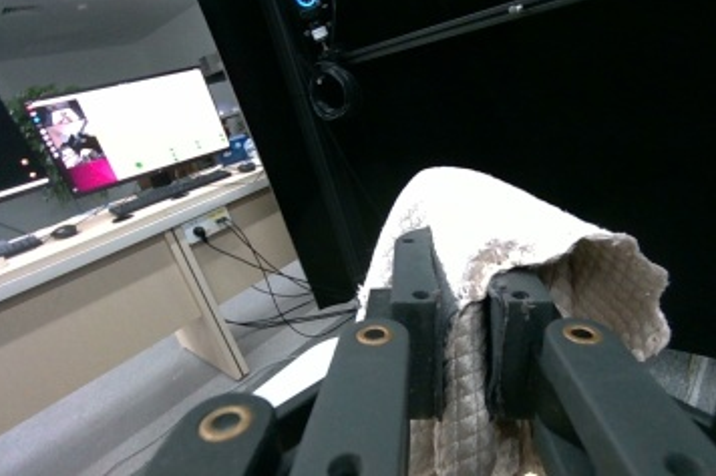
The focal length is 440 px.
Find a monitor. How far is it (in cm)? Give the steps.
Pixel: (123, 129)
Endpoints: (116, 84), (140, 178)
Apparent span = √((140 − 116)² + (178 − 84)²) = 97 px
Physical span ≈ 35.6 cm
Distance = focal length × physical span / apparent span = 440 × 35.6 / 97 = 161.5 cm
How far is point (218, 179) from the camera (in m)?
1.760
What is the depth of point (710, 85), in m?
0.853
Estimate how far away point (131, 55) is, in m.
5.580
